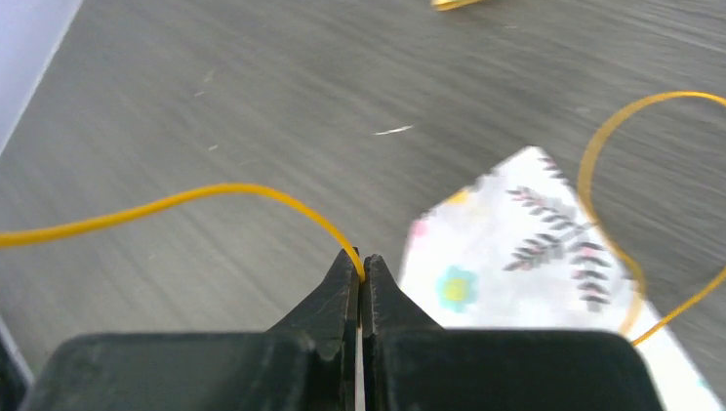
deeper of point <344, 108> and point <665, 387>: Point <344, 108>
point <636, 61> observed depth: 22.4 centimeters
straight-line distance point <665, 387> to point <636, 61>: 16.7 centimeters
